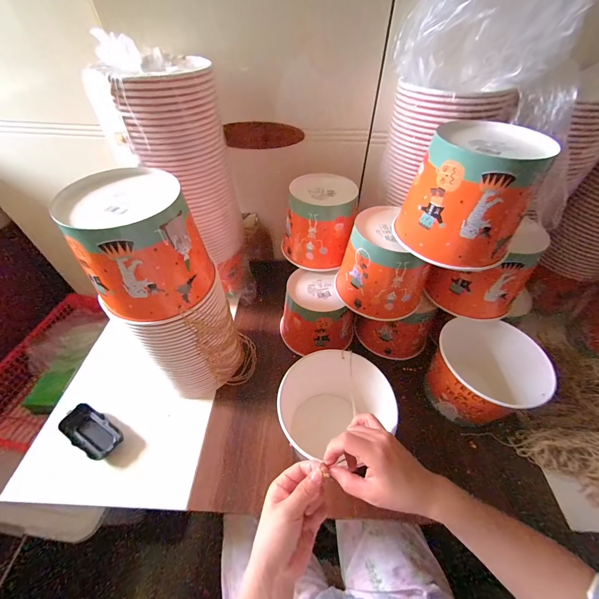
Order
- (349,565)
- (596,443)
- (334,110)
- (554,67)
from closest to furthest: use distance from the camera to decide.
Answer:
(554,67) < (596,443) < (349,565) < (334,110)

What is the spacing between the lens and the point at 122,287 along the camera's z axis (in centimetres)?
32.2

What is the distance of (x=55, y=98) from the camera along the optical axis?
0.64 m

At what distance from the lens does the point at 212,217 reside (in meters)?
0.52

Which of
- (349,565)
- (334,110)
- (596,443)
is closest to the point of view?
(596,443)

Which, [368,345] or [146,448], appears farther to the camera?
[368,345]

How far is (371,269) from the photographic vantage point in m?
0.43

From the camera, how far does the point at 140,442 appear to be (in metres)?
0.48

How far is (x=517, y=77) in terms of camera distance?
36.8 cm

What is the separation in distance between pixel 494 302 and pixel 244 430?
1.562ft

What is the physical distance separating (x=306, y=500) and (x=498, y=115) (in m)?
0.55

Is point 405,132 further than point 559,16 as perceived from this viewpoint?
Yes

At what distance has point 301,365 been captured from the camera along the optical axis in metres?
0.48

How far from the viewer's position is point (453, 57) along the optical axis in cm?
37.6

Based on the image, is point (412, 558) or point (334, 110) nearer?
point (412, 558)

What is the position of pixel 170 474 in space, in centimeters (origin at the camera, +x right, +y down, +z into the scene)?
(-21.2, 28.6, 45.7)

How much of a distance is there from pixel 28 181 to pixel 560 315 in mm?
1325

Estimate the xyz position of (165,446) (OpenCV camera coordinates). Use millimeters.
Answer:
(-231, 255, 483)

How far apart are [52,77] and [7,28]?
0.285 ft

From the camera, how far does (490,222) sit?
1.069ft

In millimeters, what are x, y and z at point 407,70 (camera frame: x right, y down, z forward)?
(158, -336, 410)

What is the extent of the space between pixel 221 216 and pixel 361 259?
278 mm

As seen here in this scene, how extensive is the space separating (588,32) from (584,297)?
0.53 m
